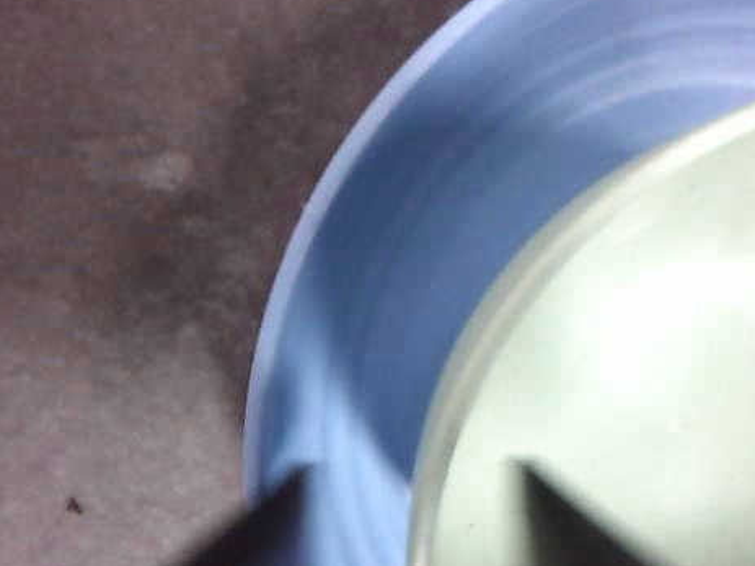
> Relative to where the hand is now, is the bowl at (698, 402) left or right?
Right
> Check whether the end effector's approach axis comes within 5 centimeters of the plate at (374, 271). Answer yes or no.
Yes
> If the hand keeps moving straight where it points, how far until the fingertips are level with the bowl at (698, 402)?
3.5 centimeters
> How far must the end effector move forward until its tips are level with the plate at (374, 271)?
3.1 centimeters
